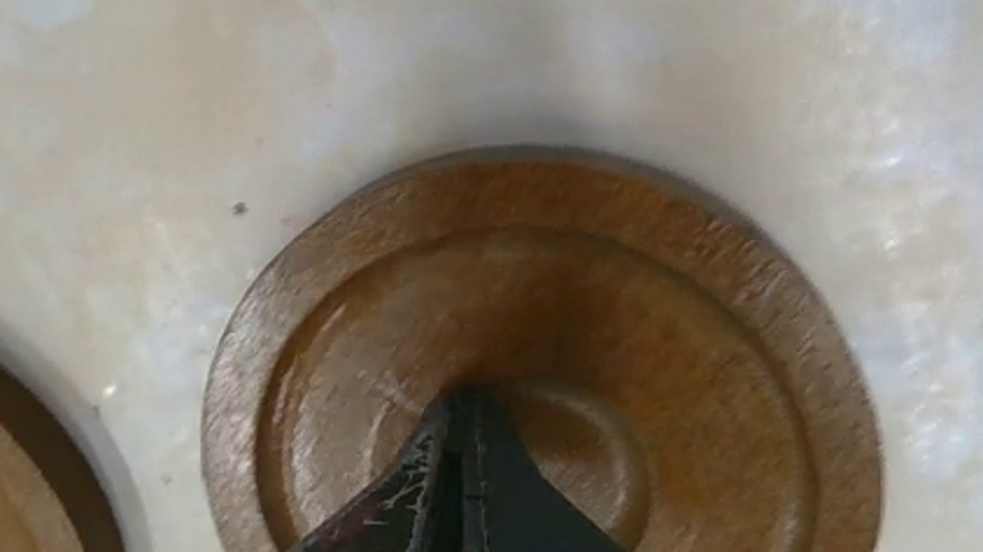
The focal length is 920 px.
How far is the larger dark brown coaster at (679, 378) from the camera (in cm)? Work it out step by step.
True size ≈ 10.2 cm
Edge pixels: (215, 362), (856, 365)
Size in the image = √((856 − 215)² + (365 − 362)²) = 641 px
Distance = focal length × true size / size in the image = 920 × 10.2 / 641 = 14.6 cm
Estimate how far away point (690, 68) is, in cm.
13.2
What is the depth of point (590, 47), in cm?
13.3
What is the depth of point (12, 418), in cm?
15.9
